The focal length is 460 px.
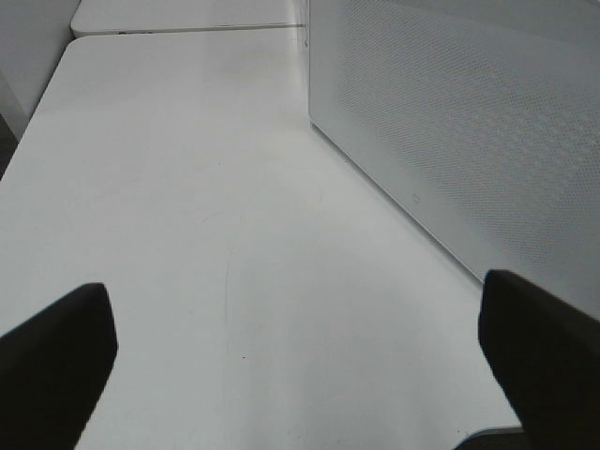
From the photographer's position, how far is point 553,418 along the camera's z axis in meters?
0.093

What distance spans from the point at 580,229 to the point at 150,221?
14.24 inches

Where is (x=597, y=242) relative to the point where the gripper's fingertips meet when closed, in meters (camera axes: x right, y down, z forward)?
(0.181, -0.009, 0.161)

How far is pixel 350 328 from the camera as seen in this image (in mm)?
378

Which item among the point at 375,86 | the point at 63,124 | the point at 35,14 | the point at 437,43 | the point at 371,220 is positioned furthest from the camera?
the point at 35,14

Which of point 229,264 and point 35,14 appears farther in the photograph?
point 35,14

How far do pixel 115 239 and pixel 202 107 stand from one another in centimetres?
20.8

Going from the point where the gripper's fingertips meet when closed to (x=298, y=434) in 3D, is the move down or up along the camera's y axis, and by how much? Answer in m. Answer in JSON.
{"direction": "down", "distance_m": 0.130}

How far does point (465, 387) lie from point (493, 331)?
0.264 metres

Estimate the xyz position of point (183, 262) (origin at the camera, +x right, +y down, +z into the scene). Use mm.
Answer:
(-106, 53, 426)

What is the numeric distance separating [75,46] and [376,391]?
619mm

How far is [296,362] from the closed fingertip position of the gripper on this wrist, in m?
0.258

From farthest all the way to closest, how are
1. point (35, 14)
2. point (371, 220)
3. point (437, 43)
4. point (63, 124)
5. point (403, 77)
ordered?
point (35, 14) → point (63, 124) → point (371, 220) → point (403, 77) → point (437, 43)

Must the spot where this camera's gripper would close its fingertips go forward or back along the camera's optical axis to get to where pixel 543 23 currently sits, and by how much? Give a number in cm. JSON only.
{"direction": "forward", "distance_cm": 13.4}

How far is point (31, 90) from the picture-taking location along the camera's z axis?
584mm

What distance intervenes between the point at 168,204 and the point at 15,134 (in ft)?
0.861

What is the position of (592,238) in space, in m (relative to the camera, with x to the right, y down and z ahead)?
(0.179, 0.021, 0.285)

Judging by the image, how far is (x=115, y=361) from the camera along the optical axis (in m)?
0.366

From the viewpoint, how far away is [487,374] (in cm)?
35.2

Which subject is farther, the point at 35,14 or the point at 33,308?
the point at 35,14

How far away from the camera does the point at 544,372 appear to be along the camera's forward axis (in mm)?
96

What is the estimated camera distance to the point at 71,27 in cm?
69.9

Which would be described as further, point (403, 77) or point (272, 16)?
point (272, 16)

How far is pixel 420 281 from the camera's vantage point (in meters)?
0.405

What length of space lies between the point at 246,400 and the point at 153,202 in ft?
0.739

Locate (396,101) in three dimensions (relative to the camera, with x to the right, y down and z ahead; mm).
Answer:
(83, -87, 392)

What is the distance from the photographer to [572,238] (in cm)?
29.7
